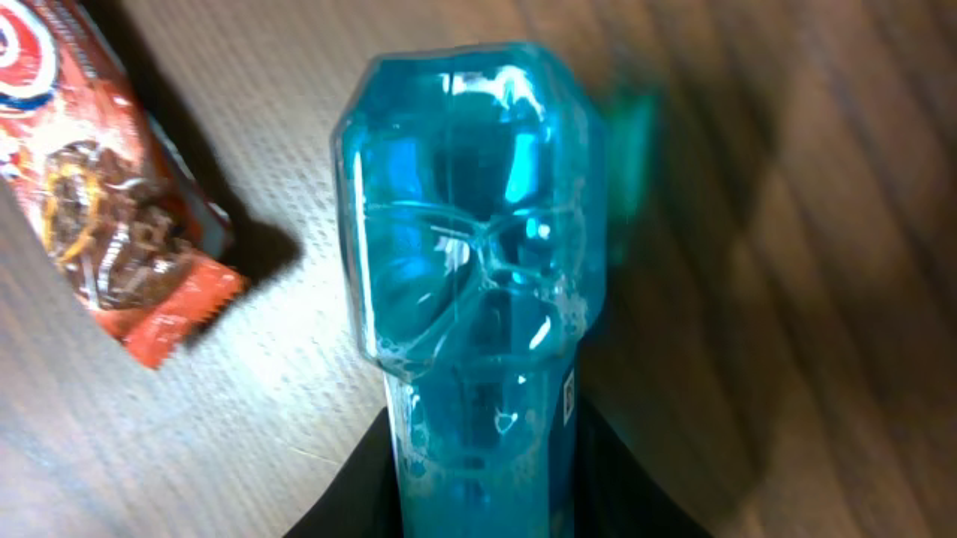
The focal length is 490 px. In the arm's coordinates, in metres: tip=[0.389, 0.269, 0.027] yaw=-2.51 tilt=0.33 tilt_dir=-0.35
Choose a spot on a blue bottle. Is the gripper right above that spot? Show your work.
Blue bottle: at (470, 133)
Where the gripper would land: (499, 377)
Offset right in the image ≈ 0.005 m, after correcting for the viewing angle (in raw pixels, the point is left of the landing spot)
Offset up in the image ≈ 0.056 m
Image right, in the arm's axes = (cos(yaw), sin(yaw)) = (cos(-2.51), sin(-2.51)) = (-0.807, -0.590)
Image up, in the arm's axes = (-sin(yaw), cos(yaw)) = (0.590, -0.807)
Move = offset right · image right + offset up · image up = 0.005 · (-0.807, -0.590) + 0.056 · (0.590, -0.807) = (0.029, -0.048) m
Target = tip + move = (0.389, 0.269) + (0.029, -0.048) = (0.418, 0.221) m
Length of the move = √(0.029² + (-0.048)²) = 0.056 m
Lined up (within 0.02 m)? 0.056 ≥ 0.02, so no
